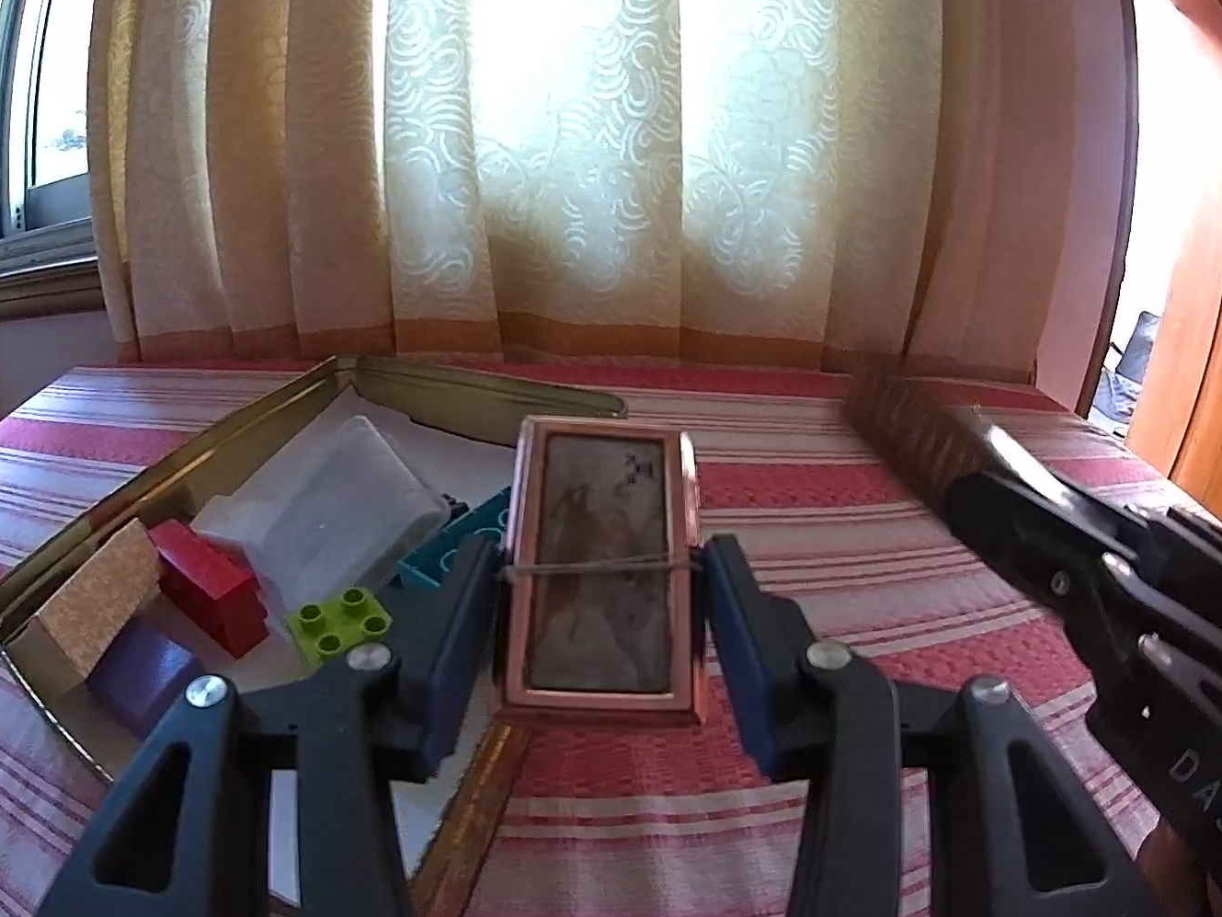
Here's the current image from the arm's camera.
In the real world, how wide is the copper-framed rectangular box located at x=519, y=701? I need it in cm. Digits only.
3.8
How far from the camera would you say the copper-framed rectangular box located at x=519, y=701 is? I need it in cm. Digits only.
9.4
